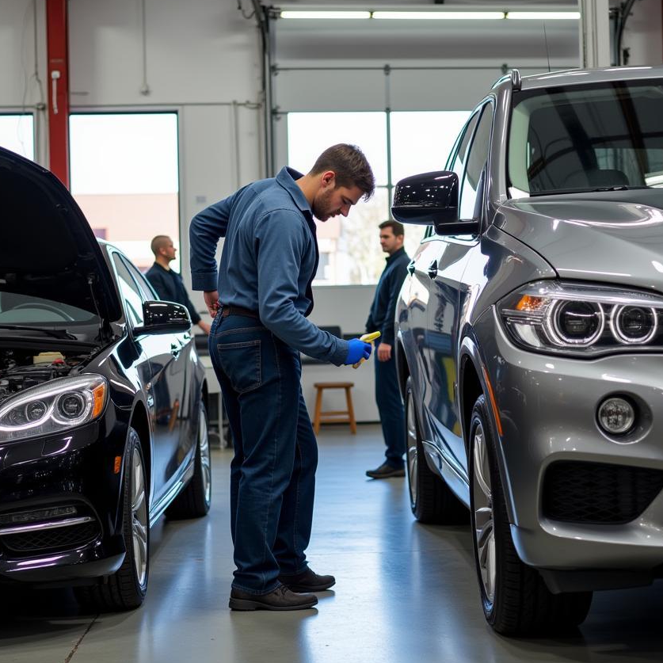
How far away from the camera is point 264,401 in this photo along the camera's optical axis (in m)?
3.72

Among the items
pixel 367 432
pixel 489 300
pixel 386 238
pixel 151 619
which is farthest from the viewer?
pixel 367 432

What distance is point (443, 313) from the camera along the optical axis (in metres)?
3.89

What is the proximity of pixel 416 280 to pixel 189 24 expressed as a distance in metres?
8.73

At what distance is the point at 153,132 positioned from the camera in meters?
12.5

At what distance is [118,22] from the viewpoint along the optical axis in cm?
1249

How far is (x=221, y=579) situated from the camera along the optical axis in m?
4.40

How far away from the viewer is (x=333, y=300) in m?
12.5

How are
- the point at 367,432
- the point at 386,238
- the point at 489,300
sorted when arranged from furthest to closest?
the point at 367,432, the point at 386,238, the point at 489,300

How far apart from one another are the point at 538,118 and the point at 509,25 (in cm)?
970

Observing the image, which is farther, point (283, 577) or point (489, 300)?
point (283, 577)

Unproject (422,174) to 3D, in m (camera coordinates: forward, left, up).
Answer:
(3.87, -0.32, 0.55)

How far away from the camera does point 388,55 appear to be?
1276cm

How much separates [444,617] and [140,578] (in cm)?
109

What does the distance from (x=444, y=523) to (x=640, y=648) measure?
241 cm

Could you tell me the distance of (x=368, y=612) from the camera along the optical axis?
147 inches

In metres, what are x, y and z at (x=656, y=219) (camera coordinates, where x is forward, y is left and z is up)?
(2.91, -0.86, 0.30)

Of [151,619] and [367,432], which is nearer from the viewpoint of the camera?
[151,619]

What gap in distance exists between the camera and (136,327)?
4.42 metres

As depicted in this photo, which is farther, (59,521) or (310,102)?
(310,102)

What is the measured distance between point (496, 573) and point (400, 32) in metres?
10.5

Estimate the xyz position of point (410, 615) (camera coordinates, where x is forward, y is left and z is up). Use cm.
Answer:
(368, -27, -95)

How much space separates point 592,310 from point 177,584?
7.52 ft
